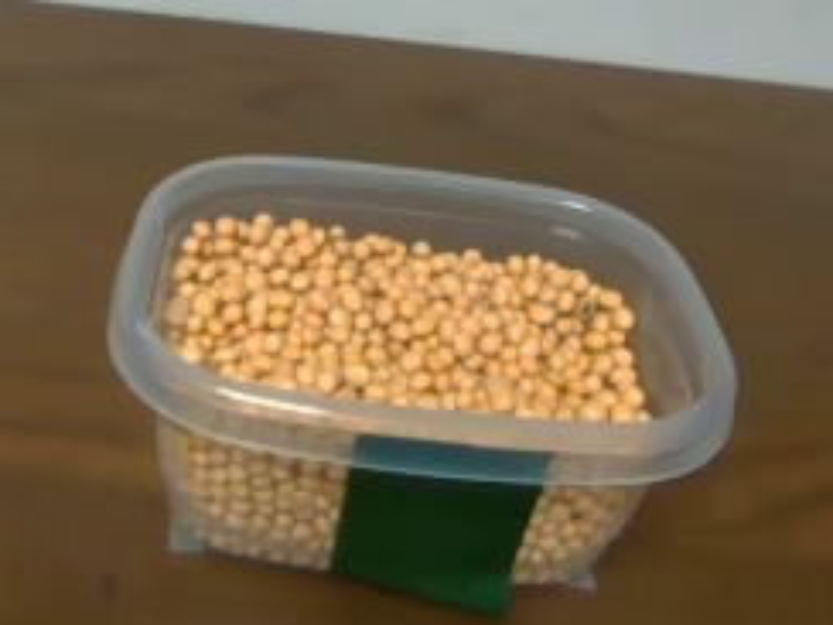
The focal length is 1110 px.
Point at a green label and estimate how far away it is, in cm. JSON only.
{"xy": [428, 534], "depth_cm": 27.6}
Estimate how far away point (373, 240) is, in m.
0.335
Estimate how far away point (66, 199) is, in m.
0.444
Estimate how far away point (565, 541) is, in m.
0.278
